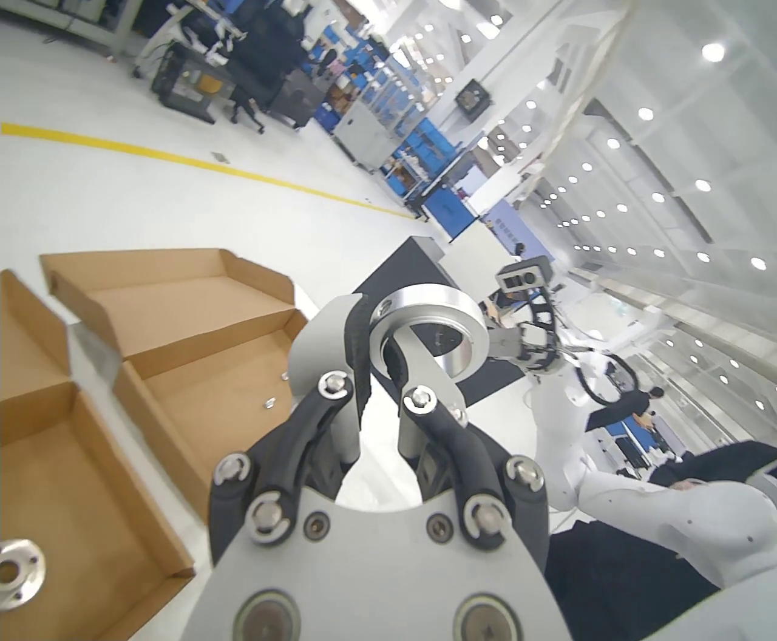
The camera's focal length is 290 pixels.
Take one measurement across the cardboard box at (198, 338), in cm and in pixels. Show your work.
Real span ≈ 34.0 cm
Endpoints: (115, 393), (289, 279)
Apparent span = sqrt((289 - 115)^2 + (393 - 279)^2) = 208 px
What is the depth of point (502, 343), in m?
0.38
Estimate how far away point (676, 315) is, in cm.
567.3
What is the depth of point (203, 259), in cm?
61.1
